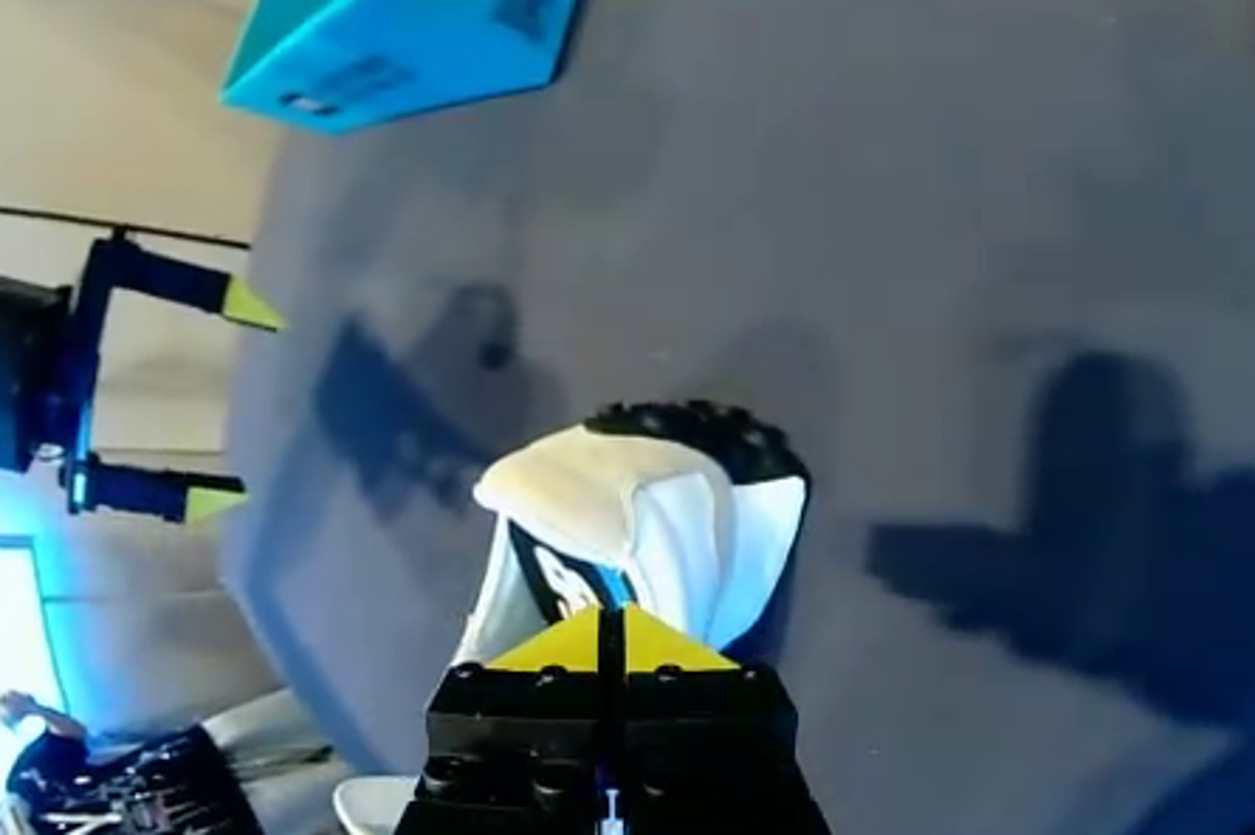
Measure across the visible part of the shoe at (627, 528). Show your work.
Actual size ≈ 12.1 cm
Endpoints: (496, 536), (803, 518)
Apparent size = sqrt((803 - 496)^2 + (536 - 518)^2) = 308 px
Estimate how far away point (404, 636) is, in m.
0.41
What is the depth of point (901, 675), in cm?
20.1
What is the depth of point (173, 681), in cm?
144.7
